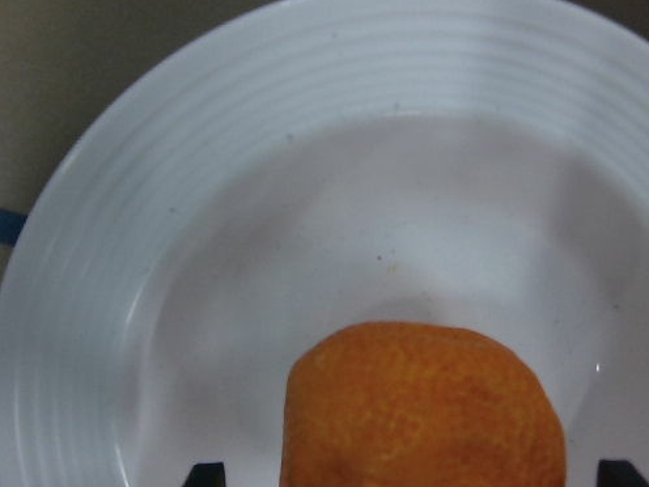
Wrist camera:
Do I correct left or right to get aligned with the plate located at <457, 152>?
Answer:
Right.
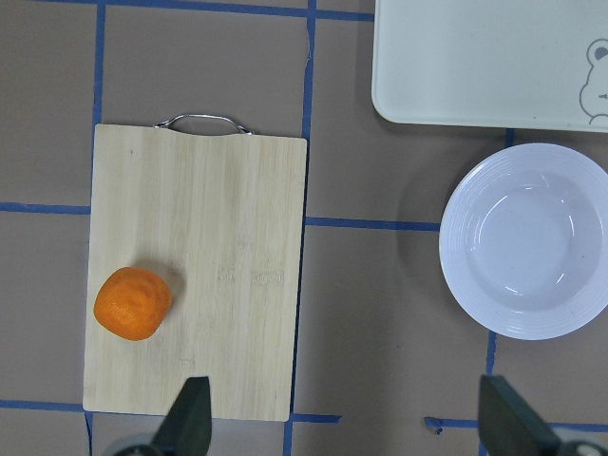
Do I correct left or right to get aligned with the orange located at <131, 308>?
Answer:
Left.
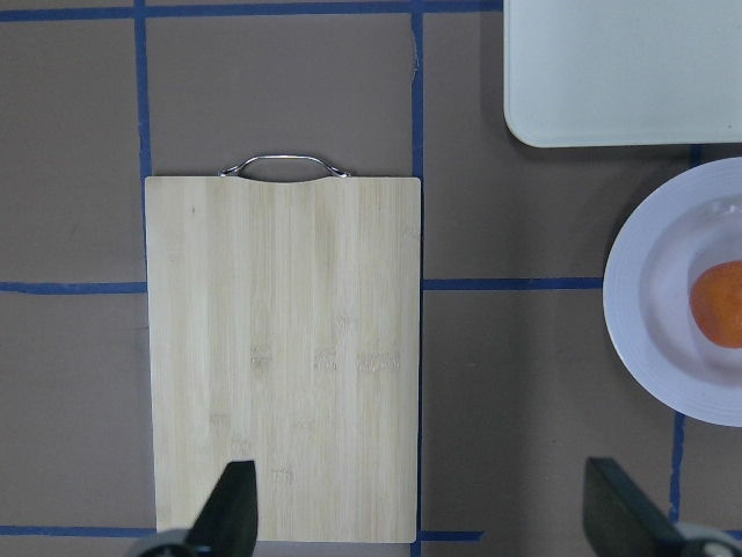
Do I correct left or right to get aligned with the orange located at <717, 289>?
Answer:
Right.
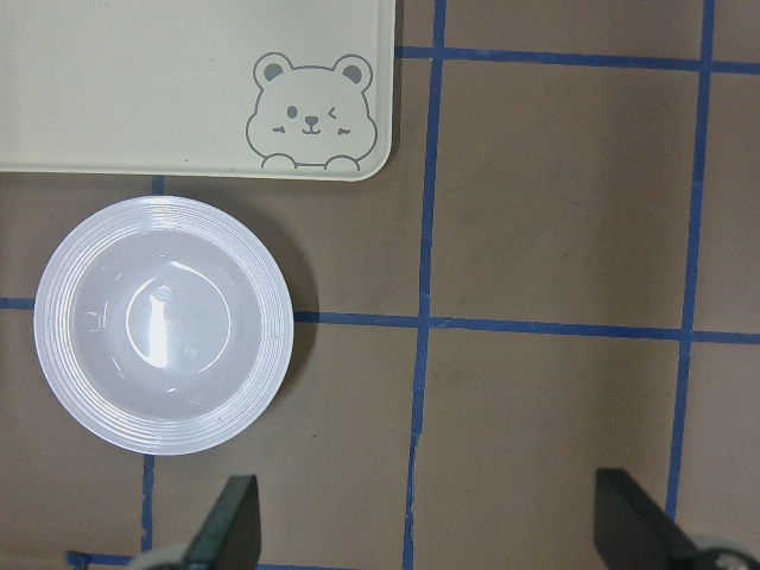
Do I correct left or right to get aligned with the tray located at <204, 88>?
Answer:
Left.
